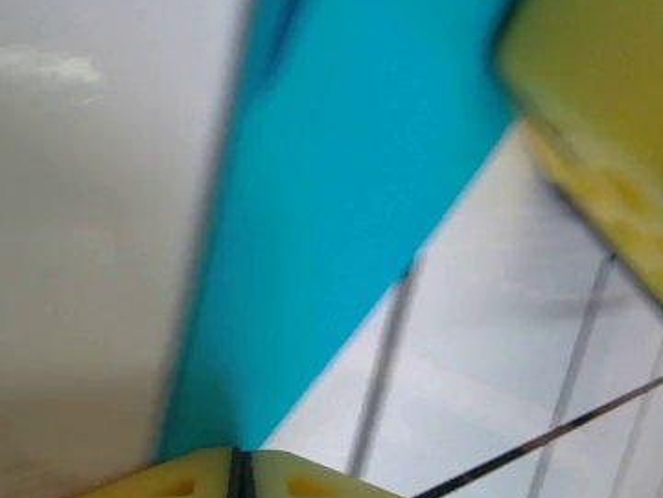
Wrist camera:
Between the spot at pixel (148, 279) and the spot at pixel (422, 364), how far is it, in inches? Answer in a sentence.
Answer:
A string stretched from the spot at pixel (422, 364) to the spot at pixel (148, 279) would measure 2.7 in.
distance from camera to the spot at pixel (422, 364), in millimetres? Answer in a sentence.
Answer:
From the lens, the spot at pixel (422, 364) is about 134 mm away.
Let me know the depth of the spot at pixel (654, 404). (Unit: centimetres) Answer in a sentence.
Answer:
The spot at pixel (654, 404) sits 30.6 cm from the camera.
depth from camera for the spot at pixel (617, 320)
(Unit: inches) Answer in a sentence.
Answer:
The camera is separated from the spot at pixel (617, 320) by 8.9 in.
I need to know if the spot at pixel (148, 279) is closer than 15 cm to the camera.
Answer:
yes
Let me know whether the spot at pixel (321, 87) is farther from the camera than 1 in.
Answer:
yes
